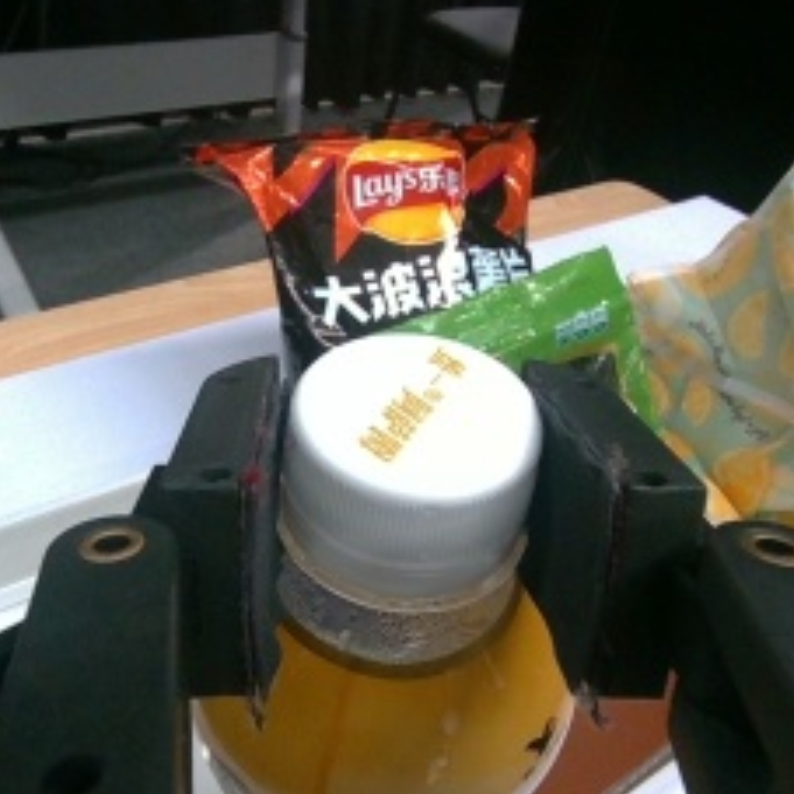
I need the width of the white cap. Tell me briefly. Side to side, the width of the white cap is about 3.0 centimetres.
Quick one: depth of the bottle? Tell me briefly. From the lens, the bottle is about 9.6 centimetres away.
